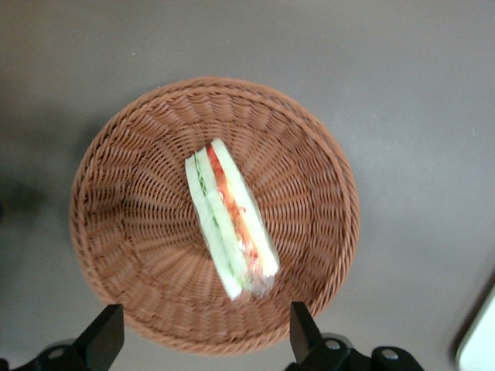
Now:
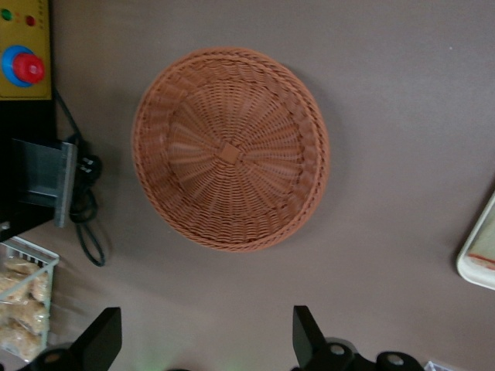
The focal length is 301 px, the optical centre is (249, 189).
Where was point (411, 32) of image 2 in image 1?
[439, 107]
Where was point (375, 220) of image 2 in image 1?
[380, 306]
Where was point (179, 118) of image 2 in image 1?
[150, 162]
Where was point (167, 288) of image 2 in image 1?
out of view
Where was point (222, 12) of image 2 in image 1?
[232, 37]
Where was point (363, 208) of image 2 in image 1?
[368, 292]
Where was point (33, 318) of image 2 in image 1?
out of view
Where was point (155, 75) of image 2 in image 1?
[120, 97]
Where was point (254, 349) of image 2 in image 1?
out of view
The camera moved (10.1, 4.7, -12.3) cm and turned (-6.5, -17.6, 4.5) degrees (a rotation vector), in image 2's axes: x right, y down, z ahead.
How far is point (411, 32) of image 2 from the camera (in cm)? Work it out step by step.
Match in image 1: (439, 107)
Lens distortion: small
With the camera's turn undone = (439, 107) rotated by (6.5, 17.6, -4.5) degrees = (610, 11)
Parallax in x = 610 - 411 = 199 px
Pixels from centre = 610 - 249 = 361 px
Depth = (focal length * move right - pixels from centre * move ahead) / parallax = (301 * 10.1 - 361 * (-12.3)) / 199 = (3040.1 - (-4440.3)) / 199 = 7480.4 / 199 = 37.6 cm
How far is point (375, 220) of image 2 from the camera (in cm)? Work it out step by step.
Match in image 1: (380, 306)
Lens distortion: small
With the camera's turn undone = (380, 306) rotated by (6.5, 17.6, -4.5) degrees = (513, 272)
Parallax in x = 513 - 375 = 138 px
Pixels from centre = 513 - 249 = 264 px
Depth = (focal length * move right - pixels from centre * move ahead) / parallax = (301 * 10.1 - 264 * (-12.3)) / 138 = (3040.1 - (-3247.2)) / 138 = 6287.3 / 138 = 45.6 cm
